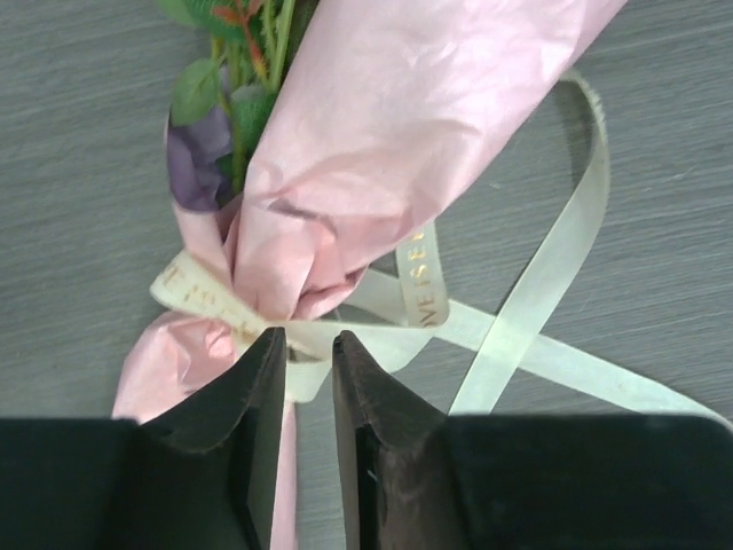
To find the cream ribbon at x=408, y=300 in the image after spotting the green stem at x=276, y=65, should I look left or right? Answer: right
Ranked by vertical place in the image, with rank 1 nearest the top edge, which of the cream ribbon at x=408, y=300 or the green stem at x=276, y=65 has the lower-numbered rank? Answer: the green stem
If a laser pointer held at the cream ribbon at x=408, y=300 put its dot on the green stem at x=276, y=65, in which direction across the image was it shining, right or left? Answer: left
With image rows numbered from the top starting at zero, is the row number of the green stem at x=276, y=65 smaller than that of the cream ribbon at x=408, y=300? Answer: yes
